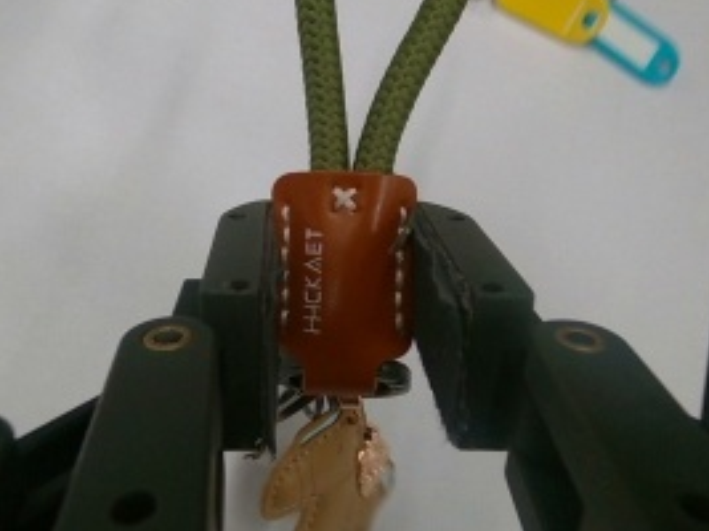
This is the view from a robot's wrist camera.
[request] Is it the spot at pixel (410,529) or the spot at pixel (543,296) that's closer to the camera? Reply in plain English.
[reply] Going with the spot at pixel (410,529).
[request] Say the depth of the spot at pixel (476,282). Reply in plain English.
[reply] 83 mm, roughly.
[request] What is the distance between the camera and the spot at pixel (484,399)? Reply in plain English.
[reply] 83 mm.
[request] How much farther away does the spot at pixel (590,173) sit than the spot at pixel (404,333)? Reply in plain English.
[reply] 126 mm.
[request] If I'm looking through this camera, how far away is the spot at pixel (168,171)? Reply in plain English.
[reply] I'd estimate 182 mm.
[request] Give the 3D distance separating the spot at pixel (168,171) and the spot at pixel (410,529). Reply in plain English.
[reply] About 133 mm, straight-line.
